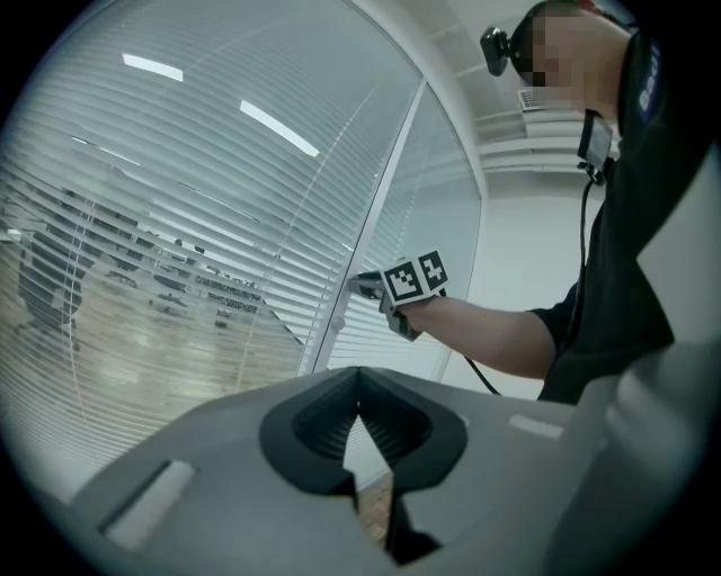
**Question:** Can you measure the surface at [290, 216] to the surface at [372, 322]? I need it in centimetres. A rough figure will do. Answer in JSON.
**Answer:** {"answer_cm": 33}

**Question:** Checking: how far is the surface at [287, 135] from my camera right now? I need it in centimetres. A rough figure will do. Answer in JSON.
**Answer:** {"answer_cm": 26}

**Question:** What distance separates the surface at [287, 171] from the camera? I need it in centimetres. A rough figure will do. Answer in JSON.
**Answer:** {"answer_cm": 28}

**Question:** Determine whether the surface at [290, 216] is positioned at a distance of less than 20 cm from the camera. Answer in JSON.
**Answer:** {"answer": false}

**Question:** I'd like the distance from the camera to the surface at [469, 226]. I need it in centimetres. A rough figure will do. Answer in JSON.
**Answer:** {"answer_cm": 91}

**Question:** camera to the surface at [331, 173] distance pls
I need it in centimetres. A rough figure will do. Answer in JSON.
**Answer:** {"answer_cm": 34}

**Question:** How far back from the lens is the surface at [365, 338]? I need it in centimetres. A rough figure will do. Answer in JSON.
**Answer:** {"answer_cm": 45}

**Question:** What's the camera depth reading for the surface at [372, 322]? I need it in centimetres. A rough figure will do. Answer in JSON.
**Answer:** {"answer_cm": 46}

